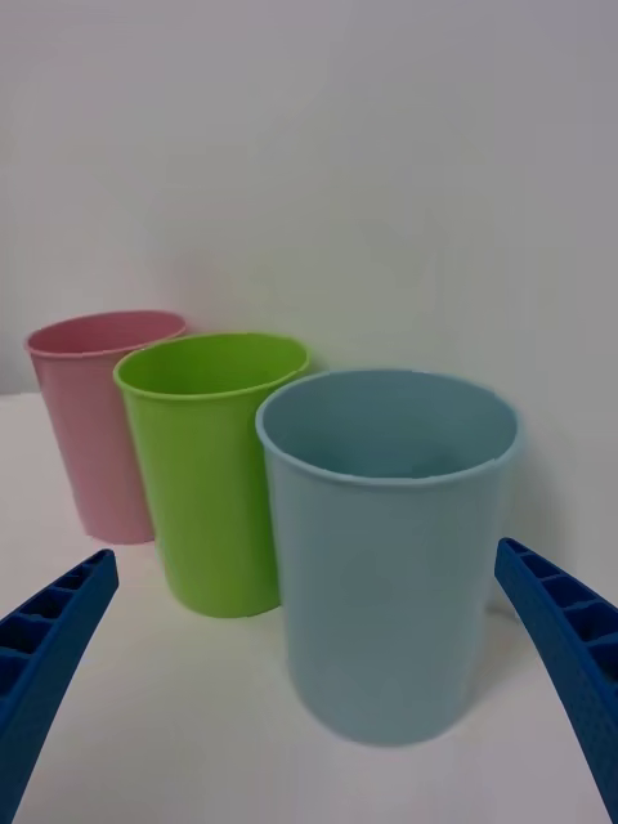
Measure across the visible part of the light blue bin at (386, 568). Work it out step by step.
Real span ≈ 26.7 cm
Edge pixels: (384, 370), (415, 742)
Apparent span = √((415 - 384)² + (742 - 370)²) = 373 px
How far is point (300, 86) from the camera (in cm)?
39.7
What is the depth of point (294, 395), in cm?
37.1
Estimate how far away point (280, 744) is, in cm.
35.6
